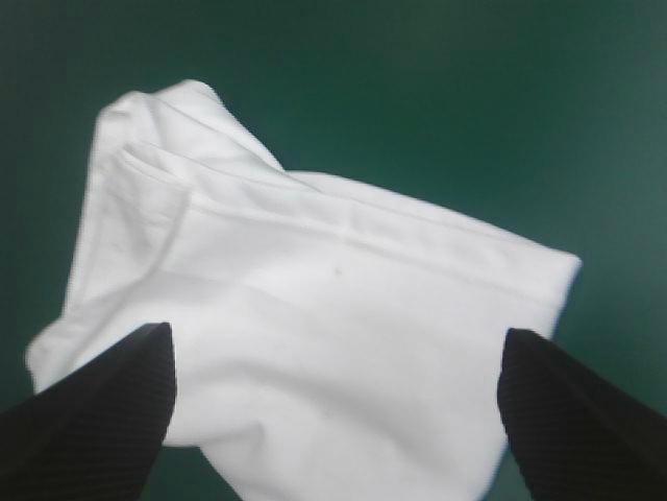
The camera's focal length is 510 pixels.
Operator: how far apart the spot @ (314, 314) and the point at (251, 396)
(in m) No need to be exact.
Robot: 0.05
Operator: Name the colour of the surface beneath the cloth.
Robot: Dark green
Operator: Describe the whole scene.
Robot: A piece of white fabric lies rumpled on a plain dark green surface, with a seam or hem running along its upper edge. Two dark gripper fingers reach in from the lower left and lower right corners.
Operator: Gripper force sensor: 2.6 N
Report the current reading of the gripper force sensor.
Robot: The gripper force sensor reads 2.6 N.
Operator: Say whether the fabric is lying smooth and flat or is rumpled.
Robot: The fabric is rumpled, with folds and creases in it.
